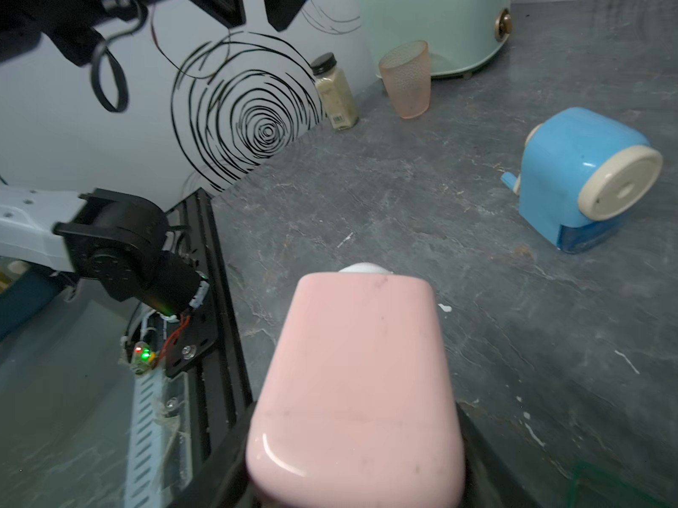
The camera depth at pixel (x=543, y=457) is 16.2 cm.
Between pixel (x=437, y=135) and pixel (x=185, y=86), the greater distance from the camera belongs to pixel (x=185, y=86).
Pixel (x=515, y=396) is at a depth of 18.5 cm.
The range from the camera to pixel (x=343, y=166) is 44.8 cm.
The vector from pixel (x=185, y=86) to pixel (x=437, y=135) has a length of 46.1 cm.
The z-distance from the camera to pixel (x=28, y=194) is 28.9 cm.
